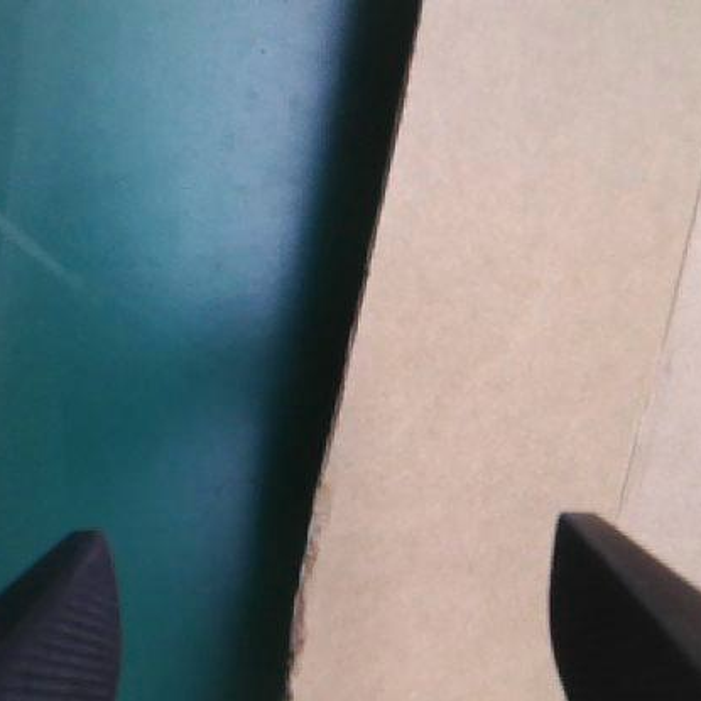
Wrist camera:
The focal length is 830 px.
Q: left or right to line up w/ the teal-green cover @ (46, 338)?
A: Left
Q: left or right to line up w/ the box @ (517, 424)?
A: Right
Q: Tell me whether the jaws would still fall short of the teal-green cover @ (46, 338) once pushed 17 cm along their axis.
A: No
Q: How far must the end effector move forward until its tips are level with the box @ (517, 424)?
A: 3.5 in
